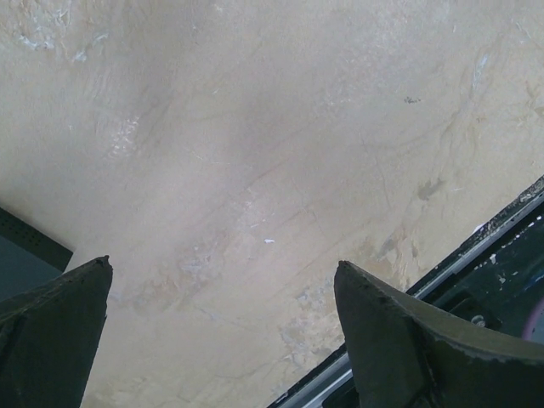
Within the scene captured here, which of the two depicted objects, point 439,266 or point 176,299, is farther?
point 439,266

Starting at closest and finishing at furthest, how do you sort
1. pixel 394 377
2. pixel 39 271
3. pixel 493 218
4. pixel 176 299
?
pixel 394 377
pixel 39 271
pixel 176 299
pixel 493 218

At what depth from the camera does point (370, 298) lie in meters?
0.110

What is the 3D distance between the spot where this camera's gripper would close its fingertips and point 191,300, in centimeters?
17.9

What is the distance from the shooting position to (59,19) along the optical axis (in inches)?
7.95

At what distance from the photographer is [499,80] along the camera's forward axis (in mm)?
274

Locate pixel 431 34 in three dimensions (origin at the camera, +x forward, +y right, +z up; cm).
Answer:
(25.0, 10.5, 11.2)

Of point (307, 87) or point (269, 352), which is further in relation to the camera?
point (269, 352)

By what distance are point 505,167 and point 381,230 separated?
111 millimetres

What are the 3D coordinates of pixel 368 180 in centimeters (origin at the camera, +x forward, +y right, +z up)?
(29.0, 7.4, 1.8)

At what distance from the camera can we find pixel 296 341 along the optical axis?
35.4 centimetres

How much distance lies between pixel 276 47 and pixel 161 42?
0.072 meters

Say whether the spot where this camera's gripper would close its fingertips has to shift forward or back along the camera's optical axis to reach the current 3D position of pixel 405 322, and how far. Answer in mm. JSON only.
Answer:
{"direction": "back", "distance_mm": 58}

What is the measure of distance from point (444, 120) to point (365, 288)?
211 millimetres

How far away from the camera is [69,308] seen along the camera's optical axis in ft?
0.337

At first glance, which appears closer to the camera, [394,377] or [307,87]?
[394,377]

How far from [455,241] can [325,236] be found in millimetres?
121

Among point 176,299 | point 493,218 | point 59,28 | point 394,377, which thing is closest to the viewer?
point 394,377

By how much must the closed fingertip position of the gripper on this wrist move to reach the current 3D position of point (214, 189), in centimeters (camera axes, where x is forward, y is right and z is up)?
(12.1, -2.3, 3.6)

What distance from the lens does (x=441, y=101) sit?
273 mm

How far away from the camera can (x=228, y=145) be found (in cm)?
25.5

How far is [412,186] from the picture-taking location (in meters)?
0.301

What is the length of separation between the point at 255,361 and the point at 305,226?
6.11 inches

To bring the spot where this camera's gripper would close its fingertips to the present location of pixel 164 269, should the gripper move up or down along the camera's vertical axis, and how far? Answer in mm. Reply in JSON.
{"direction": "down", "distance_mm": 28}

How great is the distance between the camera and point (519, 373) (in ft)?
0.179

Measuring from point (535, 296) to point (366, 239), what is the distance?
0.685 ft

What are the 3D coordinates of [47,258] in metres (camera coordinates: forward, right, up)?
(0.242, -0.157, -0.038)
